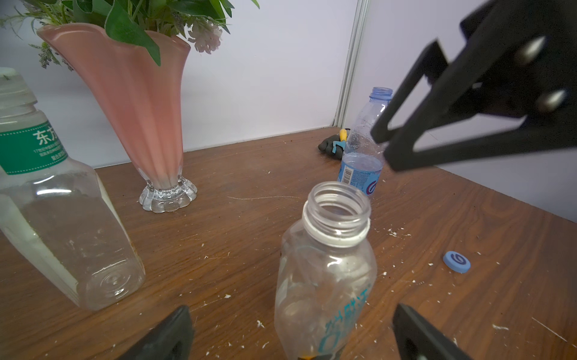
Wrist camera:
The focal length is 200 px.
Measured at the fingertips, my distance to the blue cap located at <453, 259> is 325 mm.
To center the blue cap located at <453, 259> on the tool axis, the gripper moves 248 mm to the right and 127 mm down.
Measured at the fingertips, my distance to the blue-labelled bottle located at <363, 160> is 284 mm.
